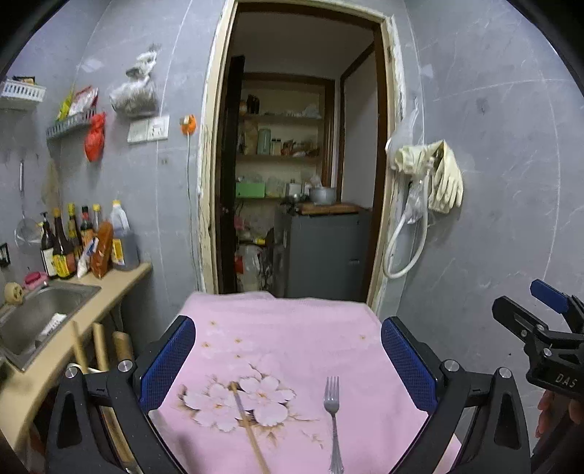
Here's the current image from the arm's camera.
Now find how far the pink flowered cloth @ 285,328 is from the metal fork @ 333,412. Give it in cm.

22.7

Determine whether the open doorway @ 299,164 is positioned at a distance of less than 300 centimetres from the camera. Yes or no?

yes

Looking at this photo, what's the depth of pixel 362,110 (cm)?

129.8

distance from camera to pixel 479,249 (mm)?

504

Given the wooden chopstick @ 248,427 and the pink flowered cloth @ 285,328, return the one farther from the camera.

pink flowered cloth

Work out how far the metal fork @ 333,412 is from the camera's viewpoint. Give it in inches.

11.0

